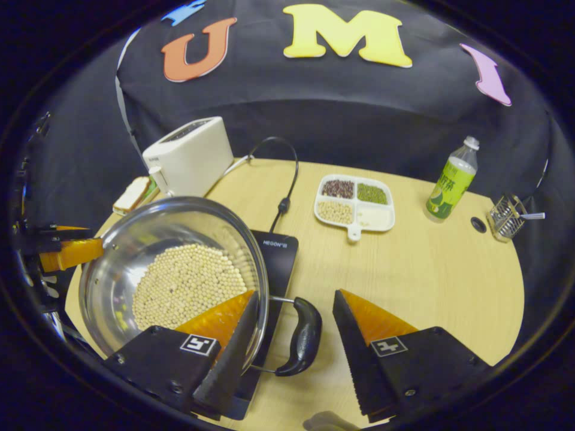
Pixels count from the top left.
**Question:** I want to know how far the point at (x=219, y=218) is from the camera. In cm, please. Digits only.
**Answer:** 20.9

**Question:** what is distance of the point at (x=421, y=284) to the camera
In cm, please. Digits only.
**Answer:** 23.7

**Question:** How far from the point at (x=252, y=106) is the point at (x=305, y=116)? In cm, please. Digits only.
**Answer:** 16.9

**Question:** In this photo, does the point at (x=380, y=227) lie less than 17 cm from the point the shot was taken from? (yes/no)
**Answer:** No

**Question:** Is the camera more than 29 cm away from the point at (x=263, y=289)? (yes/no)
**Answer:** No

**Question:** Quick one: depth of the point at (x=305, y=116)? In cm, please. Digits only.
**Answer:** 50.1

